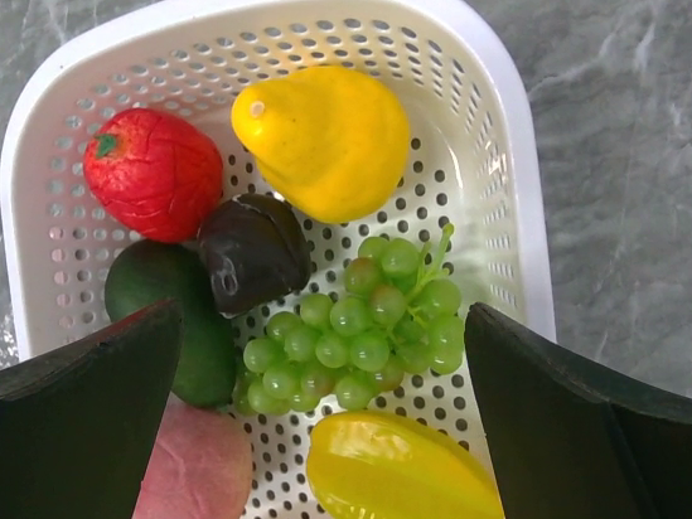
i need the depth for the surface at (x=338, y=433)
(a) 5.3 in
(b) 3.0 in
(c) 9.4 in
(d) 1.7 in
(c) 9.4 in
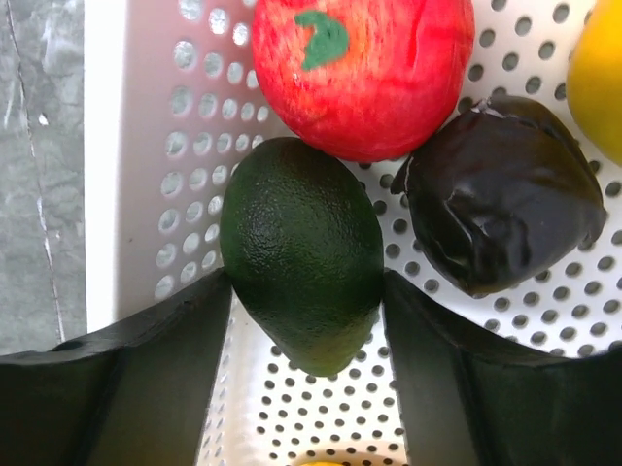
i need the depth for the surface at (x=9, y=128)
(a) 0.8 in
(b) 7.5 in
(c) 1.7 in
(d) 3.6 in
(b) 7.5 in
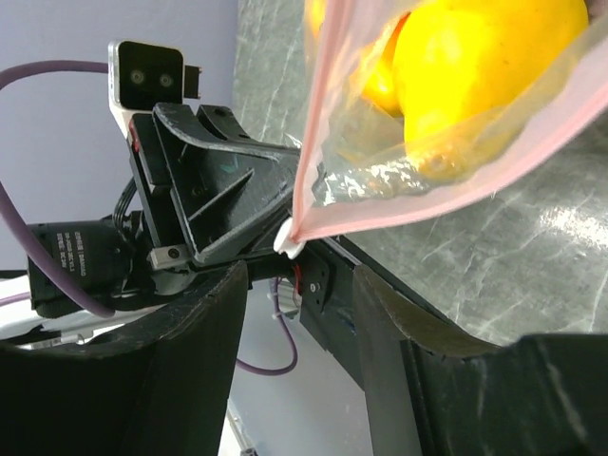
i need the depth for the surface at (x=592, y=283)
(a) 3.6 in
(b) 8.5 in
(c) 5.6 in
(b) 8.5 in
